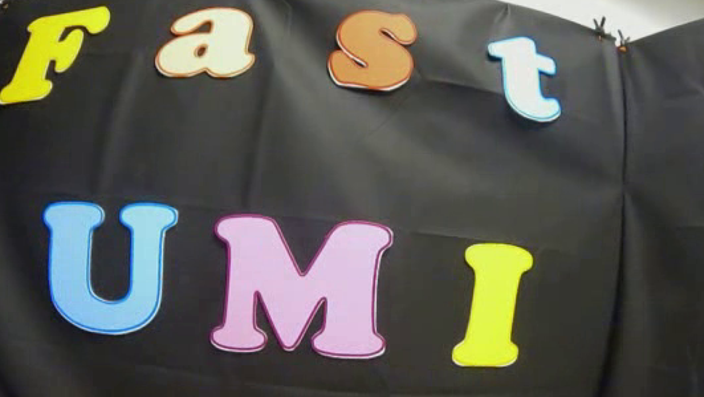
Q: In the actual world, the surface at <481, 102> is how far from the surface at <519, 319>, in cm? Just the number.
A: 62.6
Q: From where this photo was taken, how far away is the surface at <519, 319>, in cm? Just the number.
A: 91.6
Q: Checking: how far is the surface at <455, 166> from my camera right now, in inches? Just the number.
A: 39.4
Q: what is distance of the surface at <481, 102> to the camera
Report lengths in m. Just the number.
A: 1.059
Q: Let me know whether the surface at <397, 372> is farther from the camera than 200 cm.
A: no
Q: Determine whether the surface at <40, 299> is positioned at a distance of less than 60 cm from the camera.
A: no
